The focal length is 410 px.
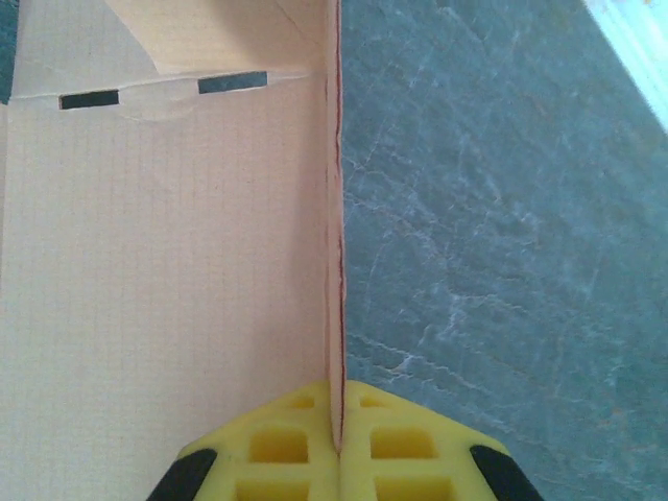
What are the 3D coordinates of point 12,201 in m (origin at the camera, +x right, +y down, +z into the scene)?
(-0.098, -0.013, 0.121)

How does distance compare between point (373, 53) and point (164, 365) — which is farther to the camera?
point (373, 53)

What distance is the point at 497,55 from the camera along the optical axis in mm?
273

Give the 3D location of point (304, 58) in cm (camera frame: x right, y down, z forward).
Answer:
(-1.1, -6.0, 12.9)

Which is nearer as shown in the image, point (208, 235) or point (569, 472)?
point (208, 235)

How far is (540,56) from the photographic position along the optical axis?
0.30 m

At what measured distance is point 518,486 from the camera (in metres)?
0.05

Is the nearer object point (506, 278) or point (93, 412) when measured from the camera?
point (93, 412)

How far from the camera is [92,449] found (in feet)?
0.38

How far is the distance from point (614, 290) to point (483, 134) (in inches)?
6.00

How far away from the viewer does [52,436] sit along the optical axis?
11.5 cm

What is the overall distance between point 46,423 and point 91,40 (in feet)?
0.38

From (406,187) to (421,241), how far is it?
0.03 m

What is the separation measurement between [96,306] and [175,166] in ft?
0.15

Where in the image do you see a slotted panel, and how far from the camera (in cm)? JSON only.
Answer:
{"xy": [158, 262], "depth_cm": 12.0}

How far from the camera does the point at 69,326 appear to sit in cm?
11.8

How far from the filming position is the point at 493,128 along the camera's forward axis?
0.26 m

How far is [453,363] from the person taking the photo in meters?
0.21
